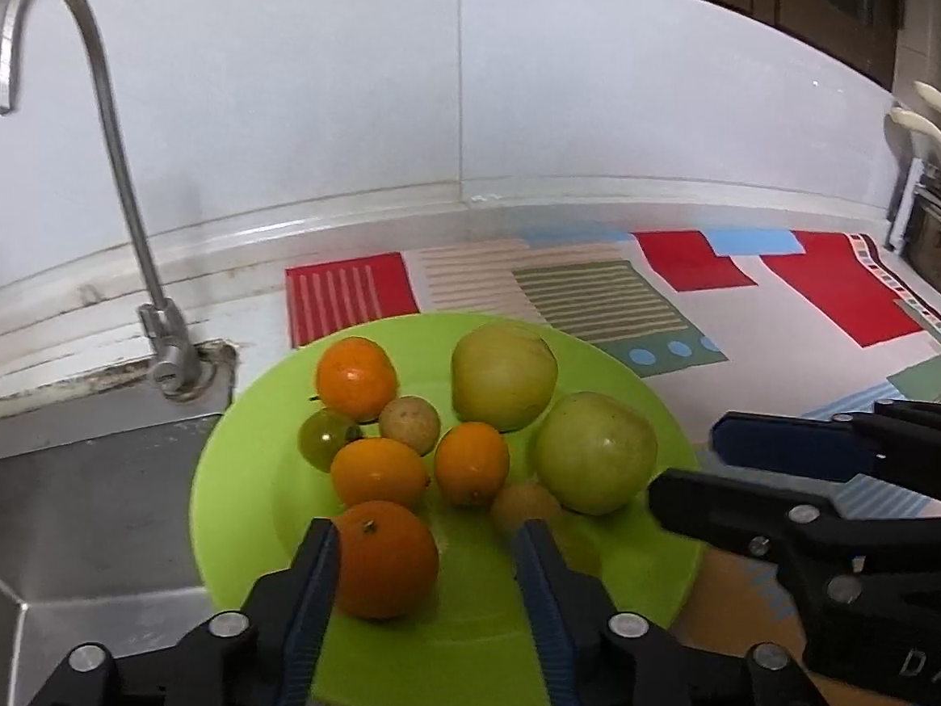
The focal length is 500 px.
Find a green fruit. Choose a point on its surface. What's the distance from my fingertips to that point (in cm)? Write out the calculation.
Where the fingertips would meet: at (427, 535), depth ≈ 13.1 cm
Green fruit: at (593, 449), depth ≈ 17.6 cm
Forward = object depth - fingertip depth = 17.6 - 13.1 = 4.5 cm
Right of the fingertips ≈ 6.1 cm
Down from the fingertips ≈ -1.9 cm
Distance = sqrt(forward^2 + right^2 + down^2) = sqrt(4.5^2 + 6.1^2 + (-1.9)^2) = 7.8 cm
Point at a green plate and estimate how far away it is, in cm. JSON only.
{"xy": [458, 664], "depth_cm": 14.6}
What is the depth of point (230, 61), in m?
0.256
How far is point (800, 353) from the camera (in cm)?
29.3
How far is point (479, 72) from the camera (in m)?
0.304
